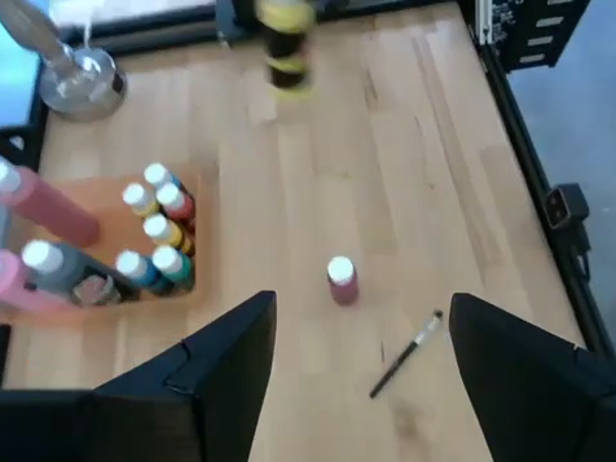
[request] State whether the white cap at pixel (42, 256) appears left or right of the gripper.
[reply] left
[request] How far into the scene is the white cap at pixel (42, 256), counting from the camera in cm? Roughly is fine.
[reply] 41
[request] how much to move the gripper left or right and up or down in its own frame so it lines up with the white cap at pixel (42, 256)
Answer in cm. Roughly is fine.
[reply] left by 29 / down by 10
